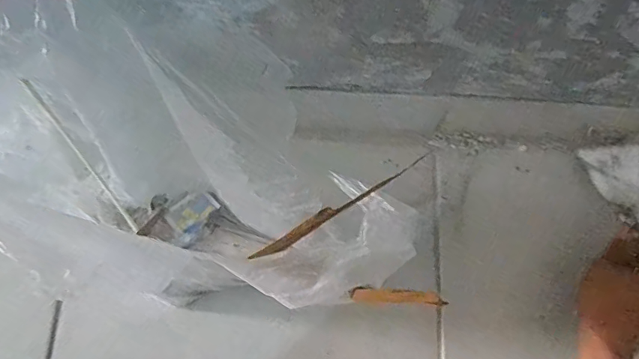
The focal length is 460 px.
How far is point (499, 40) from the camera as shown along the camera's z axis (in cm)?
36.7

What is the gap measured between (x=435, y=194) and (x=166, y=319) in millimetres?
324

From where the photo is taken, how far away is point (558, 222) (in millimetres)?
492

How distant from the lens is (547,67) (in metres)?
0.399

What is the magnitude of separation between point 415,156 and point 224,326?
28.7 centimetres

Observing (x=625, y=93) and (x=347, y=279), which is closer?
(x=347, y=279)

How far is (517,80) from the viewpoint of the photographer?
427 mm

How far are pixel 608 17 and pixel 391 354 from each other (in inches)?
14.25

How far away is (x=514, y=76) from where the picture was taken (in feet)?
1.384

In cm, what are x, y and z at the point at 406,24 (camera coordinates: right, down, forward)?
(6.8, -12.0, 35.9)

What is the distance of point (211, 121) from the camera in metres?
0.283

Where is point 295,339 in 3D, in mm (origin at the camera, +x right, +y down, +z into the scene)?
(-25, 168, 471)

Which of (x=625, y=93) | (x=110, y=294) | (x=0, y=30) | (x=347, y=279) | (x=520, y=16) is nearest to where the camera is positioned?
(x=0, y=30)

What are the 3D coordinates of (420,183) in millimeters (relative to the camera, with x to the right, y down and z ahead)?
(118, 5, 527)

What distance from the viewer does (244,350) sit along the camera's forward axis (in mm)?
471

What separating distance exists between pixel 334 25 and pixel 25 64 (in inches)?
8.34

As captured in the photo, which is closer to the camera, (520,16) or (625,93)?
(520,16)

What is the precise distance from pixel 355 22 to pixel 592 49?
0.644 feet

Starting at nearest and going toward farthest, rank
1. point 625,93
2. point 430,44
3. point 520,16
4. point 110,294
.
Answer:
1. point 520,16
2. point 430,44
3. point 625,93
4. point 110,294

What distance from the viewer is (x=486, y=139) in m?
0.544

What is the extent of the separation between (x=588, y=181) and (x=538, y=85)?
14.9 centimetres

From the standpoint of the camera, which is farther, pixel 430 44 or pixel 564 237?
pixel 564 237

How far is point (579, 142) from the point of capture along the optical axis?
0.516m
